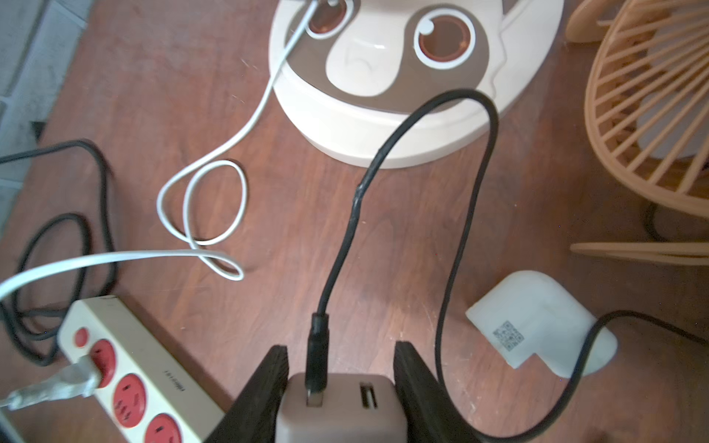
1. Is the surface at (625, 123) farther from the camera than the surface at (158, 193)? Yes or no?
No
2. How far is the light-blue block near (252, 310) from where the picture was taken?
Can't see any light-blue block
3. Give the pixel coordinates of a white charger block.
(538, 322)
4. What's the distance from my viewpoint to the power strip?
212 mm
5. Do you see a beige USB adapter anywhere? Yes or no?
Yes
